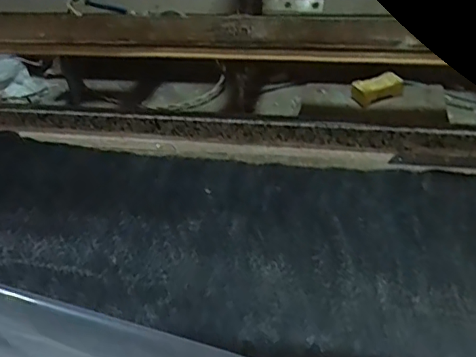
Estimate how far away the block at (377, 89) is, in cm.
52.9
